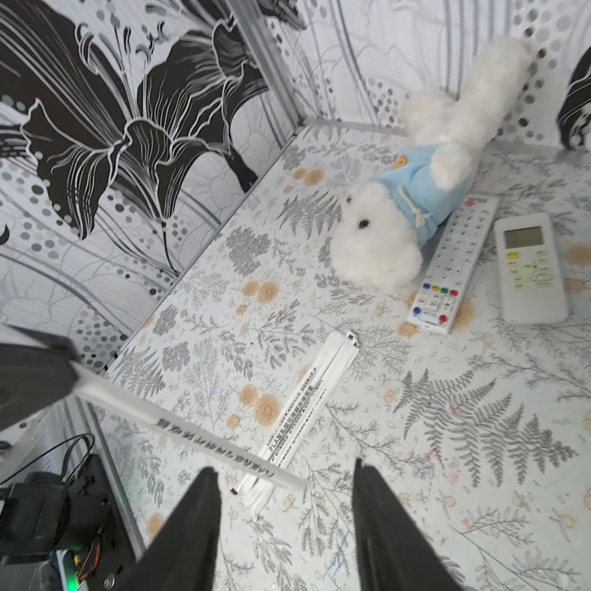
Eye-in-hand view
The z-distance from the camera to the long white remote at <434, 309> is 39.0cm.
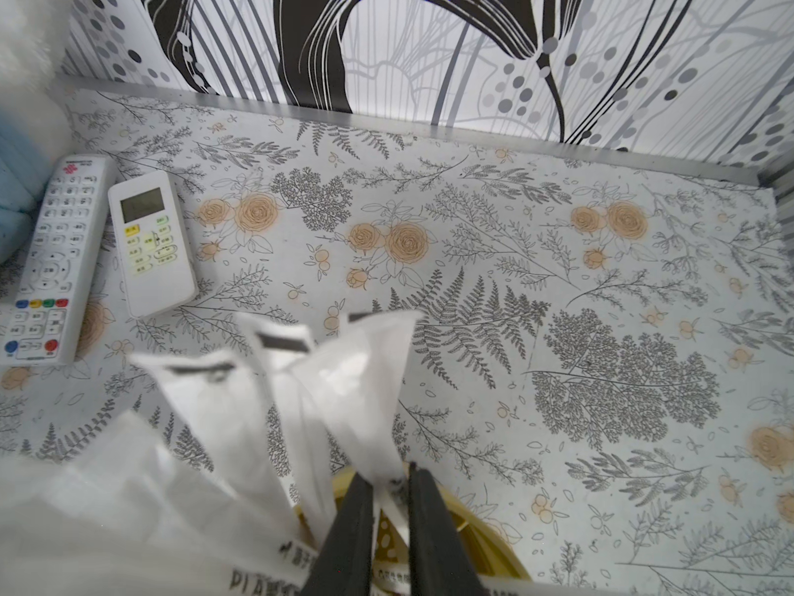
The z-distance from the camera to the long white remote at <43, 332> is 26.3cm.
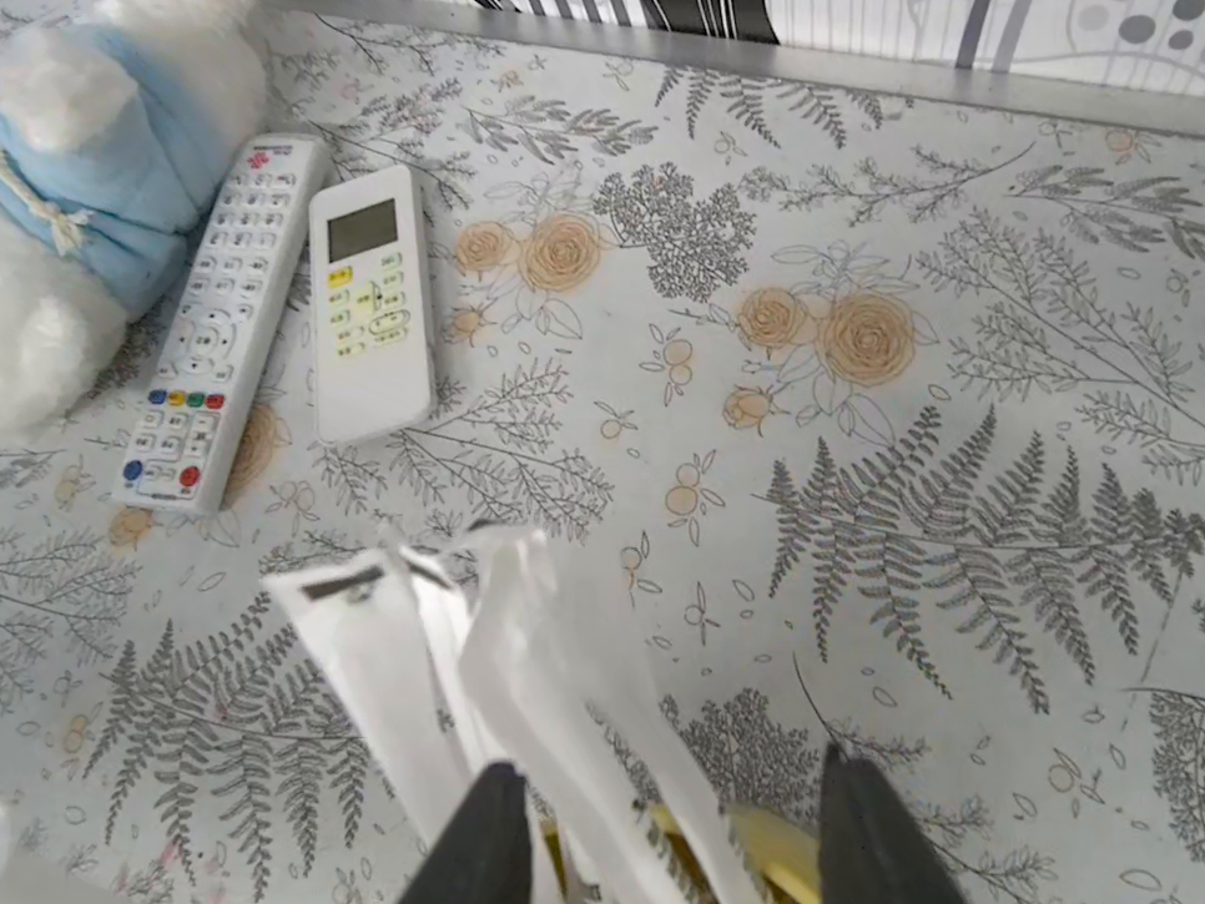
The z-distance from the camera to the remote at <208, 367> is 38.4cm.
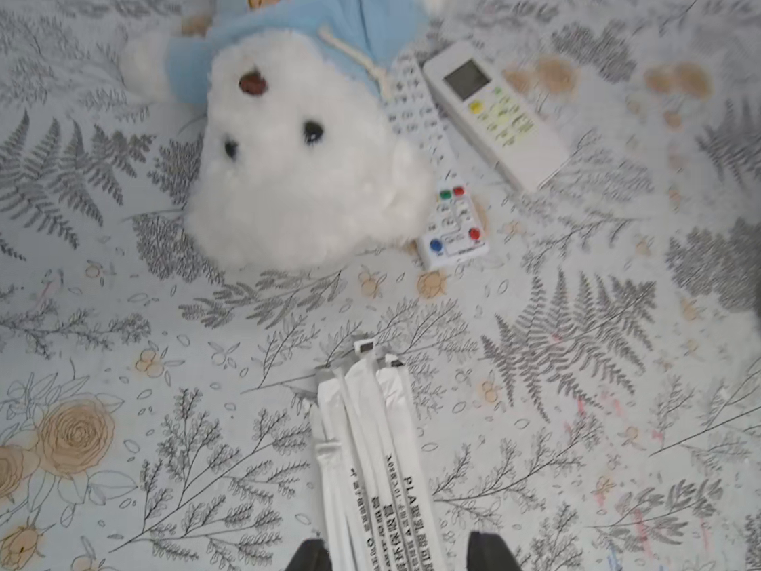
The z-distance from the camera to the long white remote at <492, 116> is 36.1cm.
